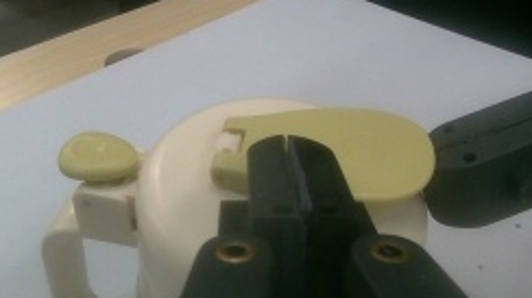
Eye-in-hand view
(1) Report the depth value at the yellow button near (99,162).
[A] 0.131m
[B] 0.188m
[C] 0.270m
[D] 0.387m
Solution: A
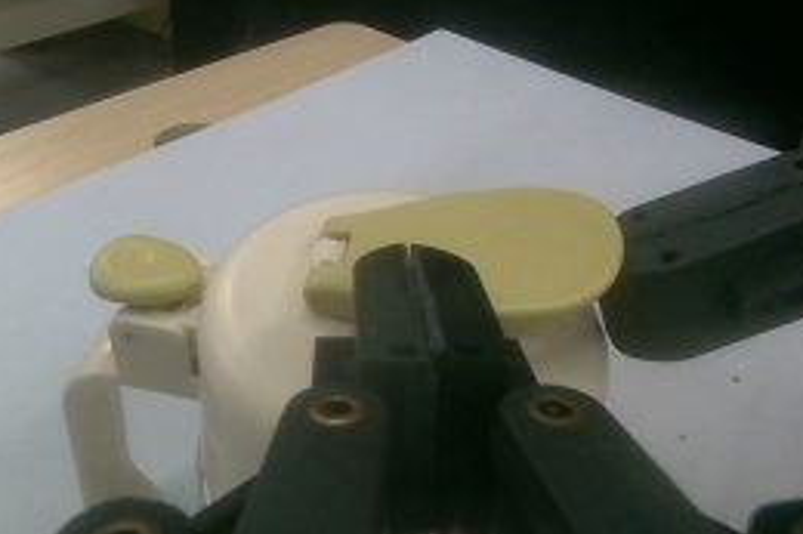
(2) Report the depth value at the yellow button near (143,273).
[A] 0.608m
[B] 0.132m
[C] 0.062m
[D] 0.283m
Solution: B
